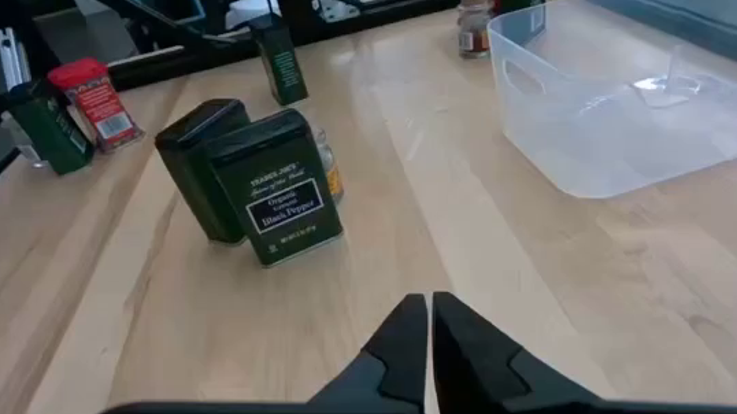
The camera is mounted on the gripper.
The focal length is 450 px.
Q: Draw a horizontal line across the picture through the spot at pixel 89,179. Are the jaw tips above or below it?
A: below
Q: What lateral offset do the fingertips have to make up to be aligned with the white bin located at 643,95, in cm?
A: 13cm right
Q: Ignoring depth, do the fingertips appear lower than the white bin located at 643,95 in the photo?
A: yes
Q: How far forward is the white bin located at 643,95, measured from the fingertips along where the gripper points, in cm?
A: 16cm
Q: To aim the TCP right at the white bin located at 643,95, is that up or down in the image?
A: up
